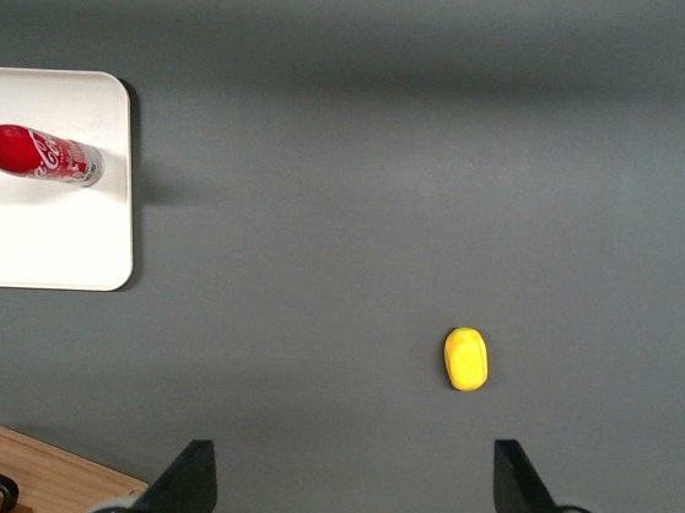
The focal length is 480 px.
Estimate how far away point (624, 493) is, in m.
0.640
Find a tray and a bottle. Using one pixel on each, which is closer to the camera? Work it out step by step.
Tray: at (49, 233), depth ≈ 59.4 cm
Bottle: at (22, 151), depth ≈ 46.2 cm
Comparison: 46.2 < 59.4
Closer to the camera: bottle
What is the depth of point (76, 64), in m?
0.572
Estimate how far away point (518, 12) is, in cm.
57.0
